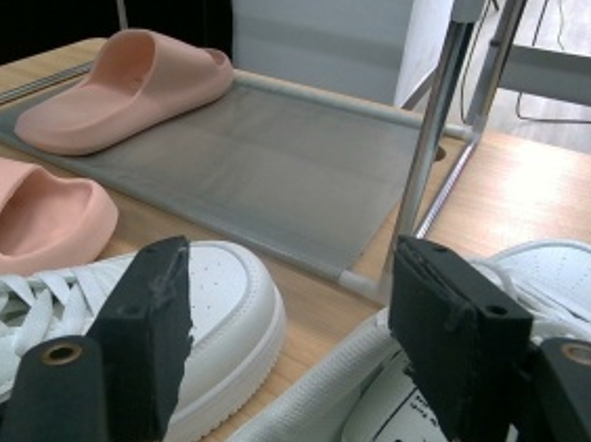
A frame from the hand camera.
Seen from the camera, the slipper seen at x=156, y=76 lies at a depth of 440 mm.
